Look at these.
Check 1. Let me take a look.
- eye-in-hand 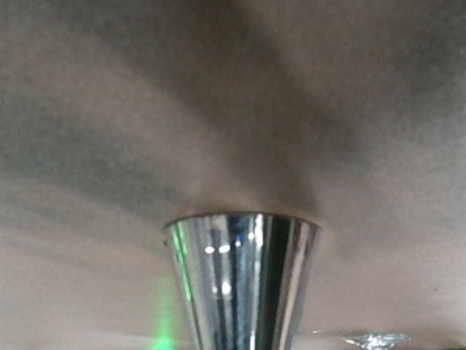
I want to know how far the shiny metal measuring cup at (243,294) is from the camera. 0.14m
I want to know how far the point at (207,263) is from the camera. 0.14m
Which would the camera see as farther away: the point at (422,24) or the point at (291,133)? the point at (291,133)
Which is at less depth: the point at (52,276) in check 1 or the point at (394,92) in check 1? the point at (394,92) in check 1
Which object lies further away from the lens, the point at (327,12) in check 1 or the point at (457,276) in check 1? the point at (457,276) in check 1
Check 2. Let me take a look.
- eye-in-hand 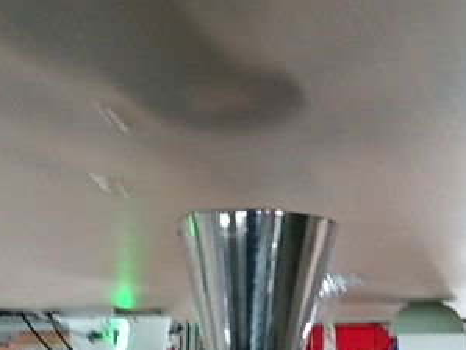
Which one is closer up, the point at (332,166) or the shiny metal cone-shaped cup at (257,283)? the shiny metal cone-shaped cup at (257,283)
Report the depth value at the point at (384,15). 0.11m
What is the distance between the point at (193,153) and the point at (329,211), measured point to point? 0.10m
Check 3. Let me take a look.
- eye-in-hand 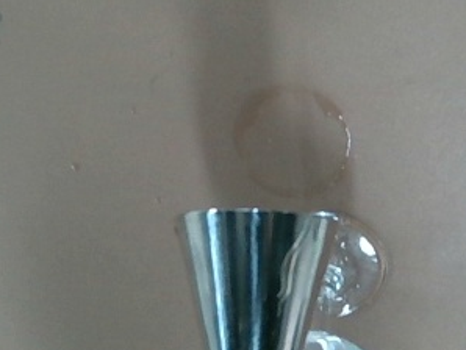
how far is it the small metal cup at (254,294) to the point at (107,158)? 0.24m
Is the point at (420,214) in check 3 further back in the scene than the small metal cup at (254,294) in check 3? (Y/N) Y
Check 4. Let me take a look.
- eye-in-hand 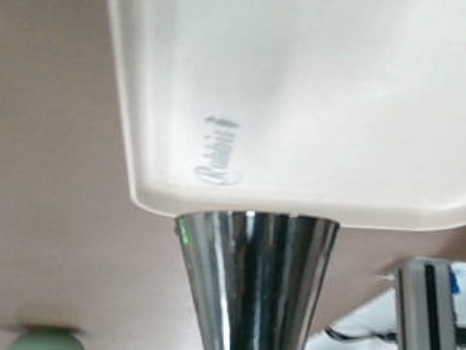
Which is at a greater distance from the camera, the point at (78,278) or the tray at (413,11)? the point at (78,278)
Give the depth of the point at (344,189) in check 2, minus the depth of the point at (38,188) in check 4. -0.16m
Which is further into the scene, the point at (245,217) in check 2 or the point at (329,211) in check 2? the point at (329,211) in check 2
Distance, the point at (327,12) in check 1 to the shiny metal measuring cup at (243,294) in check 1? 0.09m
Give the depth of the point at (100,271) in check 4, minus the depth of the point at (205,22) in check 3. 0.28m
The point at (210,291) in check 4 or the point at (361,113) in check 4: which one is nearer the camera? the point at (210,291) in check 4
